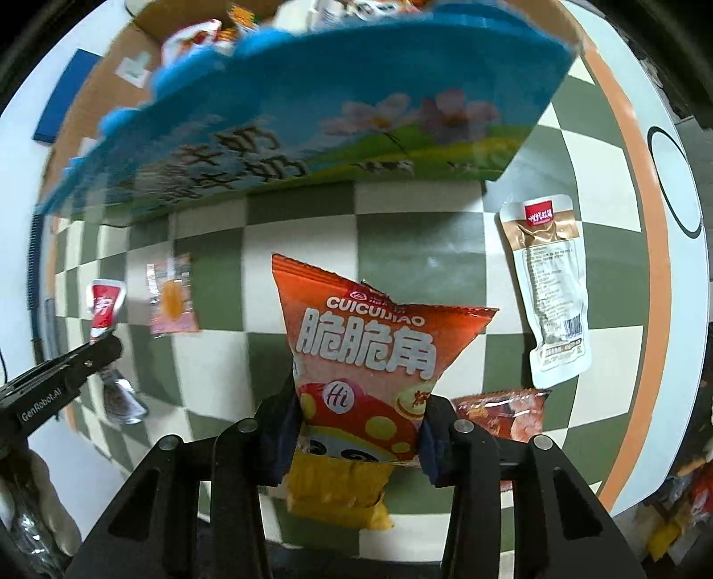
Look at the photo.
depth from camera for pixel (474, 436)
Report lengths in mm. 68mm
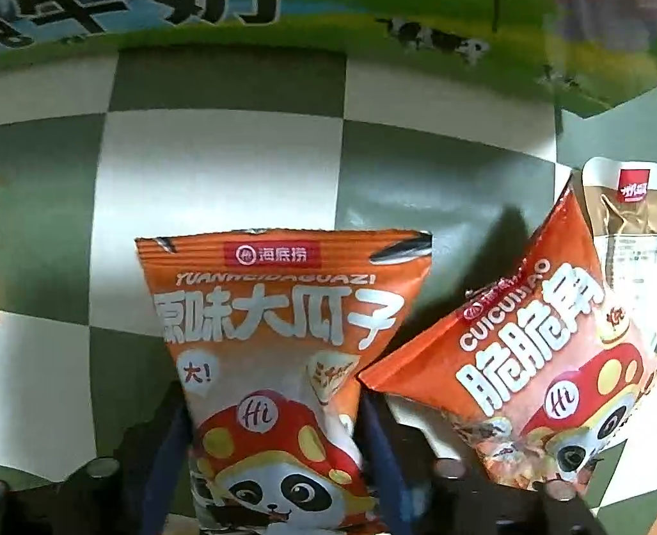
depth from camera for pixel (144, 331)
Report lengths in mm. 123mm
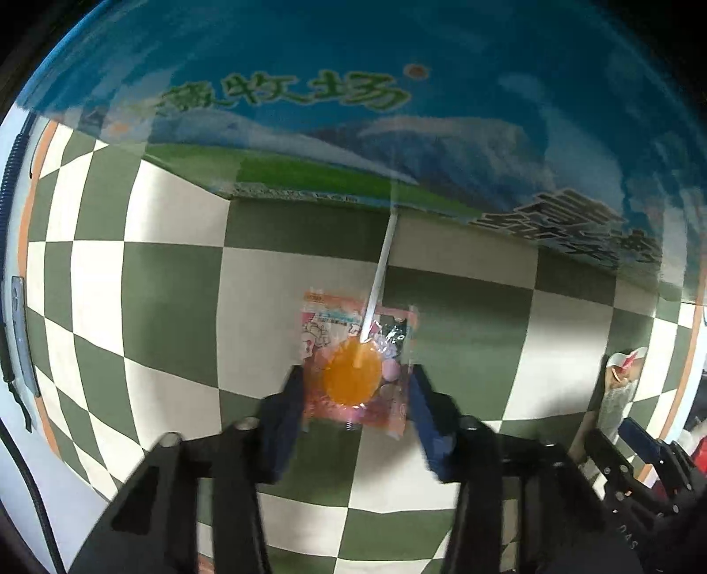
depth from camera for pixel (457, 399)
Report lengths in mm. 129mm
